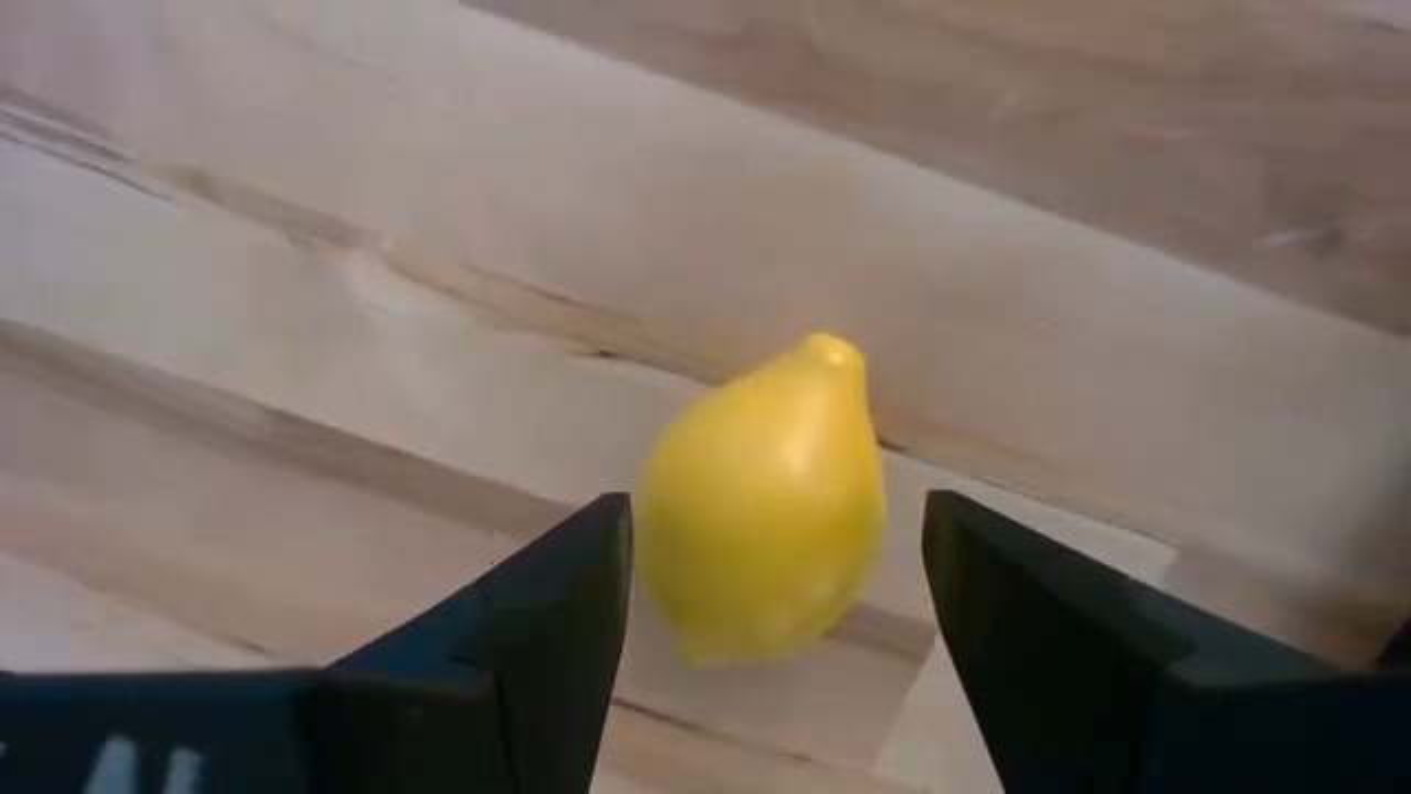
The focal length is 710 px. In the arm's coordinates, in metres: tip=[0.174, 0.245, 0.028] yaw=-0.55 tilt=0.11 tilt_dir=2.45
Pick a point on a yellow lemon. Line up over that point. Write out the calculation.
Yellow lemon: pixel (759, 530)
Spot straight below the gripper: (778, 497)
Gap right in the image ~ -0.004 m
Gap up in the image ~ -0.006 m
Image right, in the arm's axes = (cos(yaw), sin(yaw)) = (cos(-0.55), sin(-0.55)) = (0.853, -0.523)
Image up, in the arm's axes = (-sin(yaw), cos(yaw)) = (0.523, 0.853)
Move = gap right * image right + gap up * image up = -0.004 * (0.853, -0.523) + (-0.006) * (0.523, 0.853) = (-0.007, -0.003) m
New position = tip + move = (0.174, 0.245) + (-0.007, -0.003) = (0.167, 0.242) m
Length of the move = sqrt((-0.007)**2 + (-0.003)**2) = 0.008 m
Lined up before moving (within 0.02 m)? 0.008 < 0.02, so yes
